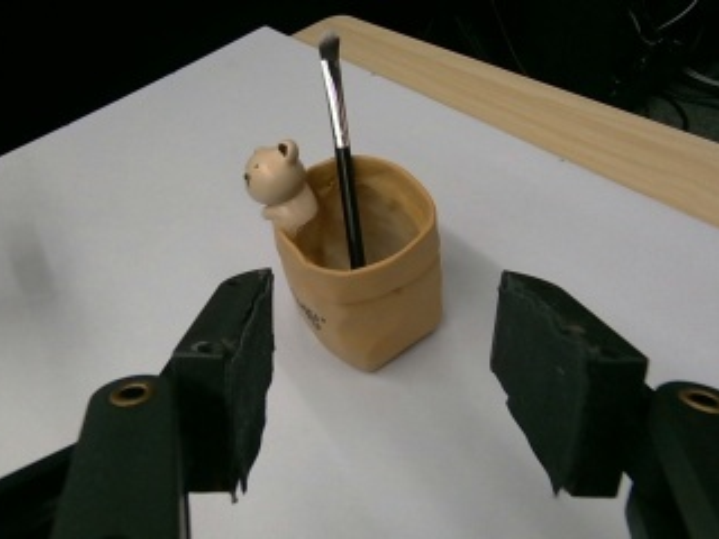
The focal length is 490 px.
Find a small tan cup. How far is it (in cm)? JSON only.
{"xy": [371, 306], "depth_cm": 20.3}
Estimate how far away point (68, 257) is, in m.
0.359
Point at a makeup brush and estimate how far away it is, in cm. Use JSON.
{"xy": [344, 174], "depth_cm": 22.6}
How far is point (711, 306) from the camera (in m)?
0.231
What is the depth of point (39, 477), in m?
0.062
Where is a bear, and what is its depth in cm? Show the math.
Location: (275, 174)
Edge pixels: (264, 147), (296, 234)
Span in pixels = sqrt((296 - 264)**2 + (234 - 147)**2) = 93 px
True span ~ 3.9 cm
Distance = focal length * true span / span in pixels = 490 * 3.9 / 93 = 20.5 cm
